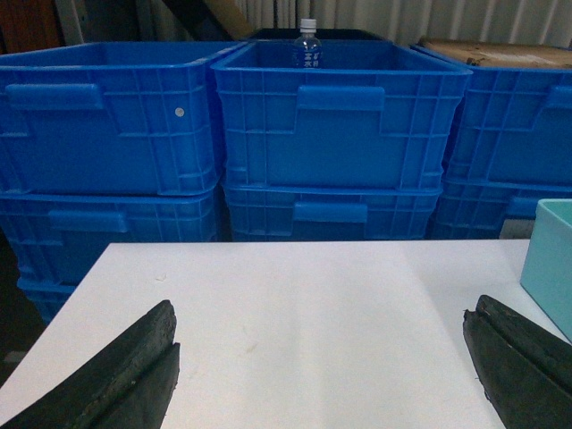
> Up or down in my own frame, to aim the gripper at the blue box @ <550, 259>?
It's down in the gripper's frame.
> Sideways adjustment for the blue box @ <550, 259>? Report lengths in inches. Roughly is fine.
10 in to the right.
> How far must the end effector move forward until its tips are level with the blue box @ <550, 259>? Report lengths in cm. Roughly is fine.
Looks like 21 cm.
